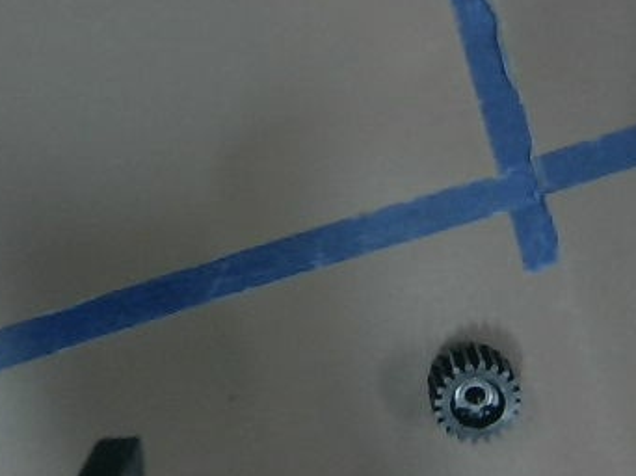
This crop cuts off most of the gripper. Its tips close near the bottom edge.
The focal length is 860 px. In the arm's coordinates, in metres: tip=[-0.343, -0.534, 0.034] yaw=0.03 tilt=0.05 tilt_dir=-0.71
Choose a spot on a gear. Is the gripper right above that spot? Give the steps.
Gear: pixel (471, 378)
Spot straight below the gripper: (377, 344)
Error right in the image ≈ 0.022 m
Error up in the image ≈ -0.007 m
Image right, in the arm's axes = (cos(yaw), sin(yaw)) = (cos(0.03), sin(0.03)) = (1.000, 0.030)
Image up, in the arm's axes = (-sin(yaw), cos(yaw)) = (-0.030, 1.000)
Move = error right × image right + error up × image up = 0.022 × (1.000, 0.030) + (-0.007) × (-0.030, 1.000) = (0.022, -0.006) m
Target = tip + move = (-0.343, -0.534) + (0.022, -0.006) = (-0.321, -0.540) m
Distance to move = √(0.022² + (-0.006)²) = 0.023 m
Lined up (within 0.02 m)? 0.023 ≥ 0.02, so no
